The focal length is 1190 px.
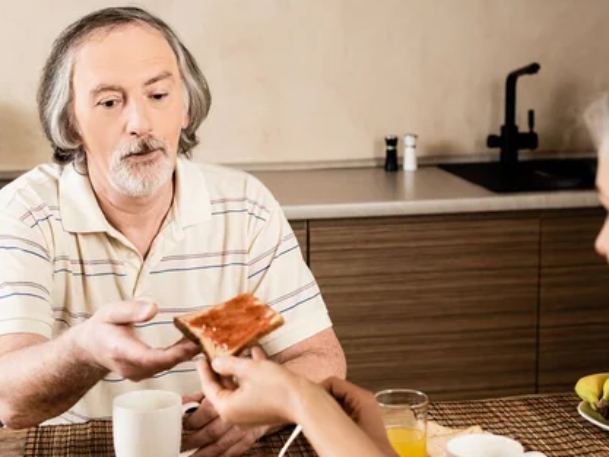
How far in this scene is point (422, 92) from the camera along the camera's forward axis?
3.78 metres

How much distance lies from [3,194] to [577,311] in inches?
69.7

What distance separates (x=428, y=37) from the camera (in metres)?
3.76

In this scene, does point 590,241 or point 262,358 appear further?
point 590,241

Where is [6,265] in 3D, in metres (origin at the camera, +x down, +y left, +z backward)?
(0.06, 0.52, -2.06)

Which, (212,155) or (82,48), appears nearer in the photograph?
(82,48)

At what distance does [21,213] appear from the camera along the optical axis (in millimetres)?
2135

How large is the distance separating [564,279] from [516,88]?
0.79 m

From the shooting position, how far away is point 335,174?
3646 millimetres

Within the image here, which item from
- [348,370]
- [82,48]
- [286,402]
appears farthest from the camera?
[348,370]

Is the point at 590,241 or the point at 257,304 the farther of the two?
the point at 590,241

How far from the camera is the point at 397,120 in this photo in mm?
3781

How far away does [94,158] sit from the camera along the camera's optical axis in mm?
2227

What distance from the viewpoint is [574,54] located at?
3847 millimetres

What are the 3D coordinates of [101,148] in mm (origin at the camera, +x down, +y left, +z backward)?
(-148, 374, -2188)

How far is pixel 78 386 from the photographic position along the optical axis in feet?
6.06

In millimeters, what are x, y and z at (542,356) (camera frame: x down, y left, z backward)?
(361, -669, -3338)

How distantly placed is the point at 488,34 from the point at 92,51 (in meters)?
1.90

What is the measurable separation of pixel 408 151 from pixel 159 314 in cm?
162

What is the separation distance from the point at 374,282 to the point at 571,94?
43.4 inches

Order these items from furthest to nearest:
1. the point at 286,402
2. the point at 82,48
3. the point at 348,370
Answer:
the point at 348,370 → the point at 82,48 → the point at 286,402

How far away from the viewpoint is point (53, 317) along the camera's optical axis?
2170 mm

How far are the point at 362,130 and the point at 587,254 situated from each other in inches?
33.9
